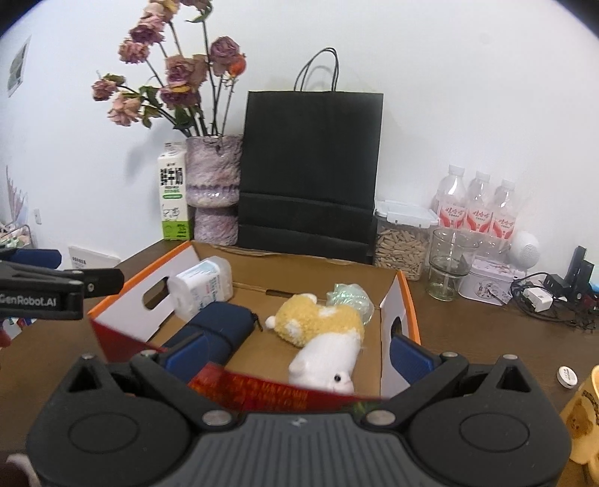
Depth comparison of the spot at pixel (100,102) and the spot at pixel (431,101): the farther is the spot at pixel (100,102).
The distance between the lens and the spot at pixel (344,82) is 47 cm.
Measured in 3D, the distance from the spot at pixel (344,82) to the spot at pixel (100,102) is 80 cm.
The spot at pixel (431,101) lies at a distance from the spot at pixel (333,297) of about 44 cm.
